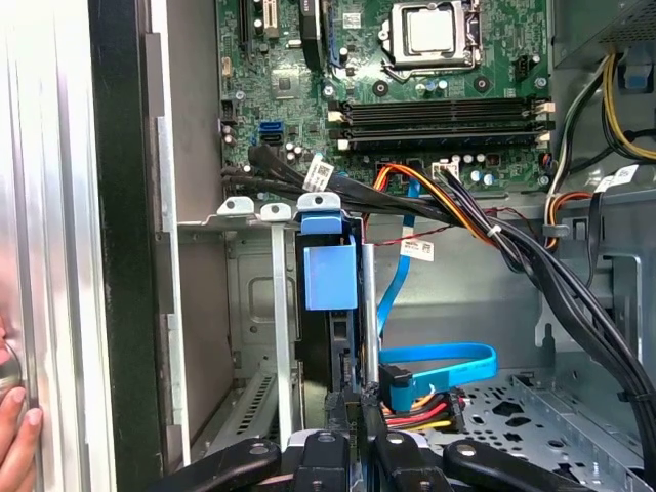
Q1. How far is the spot at pixel (x=131, y=57) from me, looking through this camera? (Unit: metres) Round it.
A1. Approx. 0.15 metres.

Q2. Which of the drive cage at (x=256, y=308) and the spot at pixel (x=147, y=228) is at the front, depth-wise?
A2. The spot at pixel (x=147, y=228).

Q3. Estimate the camera's range to the disk at (x=334, y=278). (Unit: metres) Round it.
A3. Approx. 0.17 metres.

